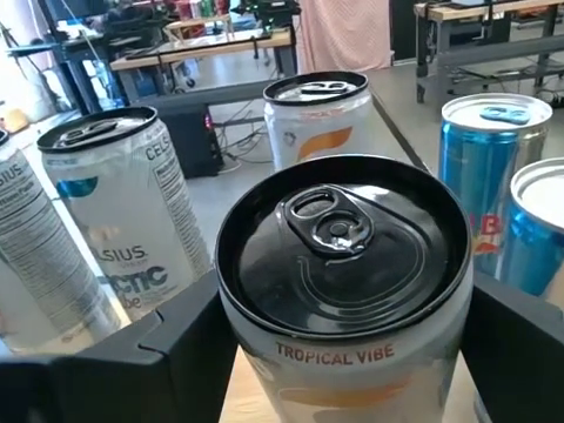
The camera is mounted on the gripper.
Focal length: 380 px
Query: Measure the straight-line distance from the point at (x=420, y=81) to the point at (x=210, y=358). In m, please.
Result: Looks like 3.786m.
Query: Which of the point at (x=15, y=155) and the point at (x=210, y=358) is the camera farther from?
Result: The point at (x=15, y=155) is deeper.
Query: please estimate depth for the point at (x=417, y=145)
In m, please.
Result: 2.775m or so.
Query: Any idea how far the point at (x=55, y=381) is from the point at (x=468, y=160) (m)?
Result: 0.189m or so.
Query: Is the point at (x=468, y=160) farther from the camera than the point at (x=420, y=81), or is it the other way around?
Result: Farther: the point at (x=420, y=81)
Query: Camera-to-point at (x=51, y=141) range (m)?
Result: It's 0.187m away.
